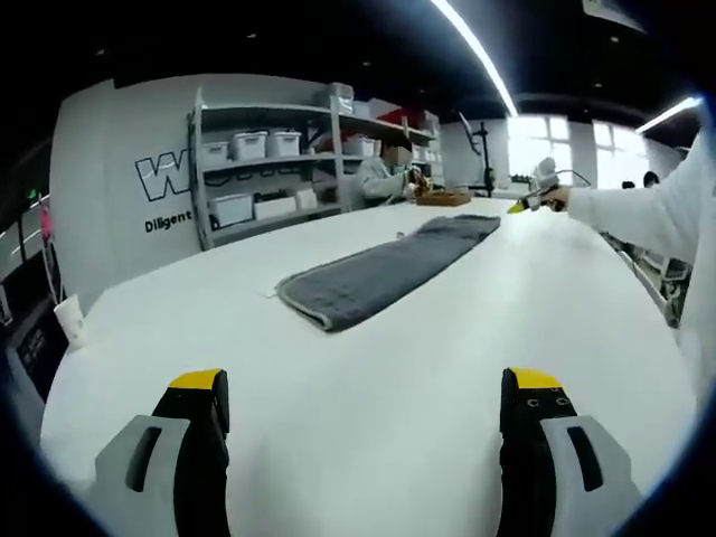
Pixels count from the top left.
[request] depth check: pixel (340,99) vs pixel (455,199), which is farther
[reply] Pixel (340,99)
[request] Taking depth into account, what's the distance between pixel (397,126) and pixel (222,163) in meters?
[reply] 2.72m
[request] What distance separates pixel (222,163) from the camera in meters?
[reply] 1.56m
[request] Looking at this photo, what's the depth of pixel (476,134) in meters?
[reply] 1.83m
[request] From where the camera is, is pixel (246,172) the more distant one compared to pixel (402,254)?
[reply] Yes
[request] I'd like the distance from the camera to pixel (397,126). Answer in meters.
[reply] 3.21m
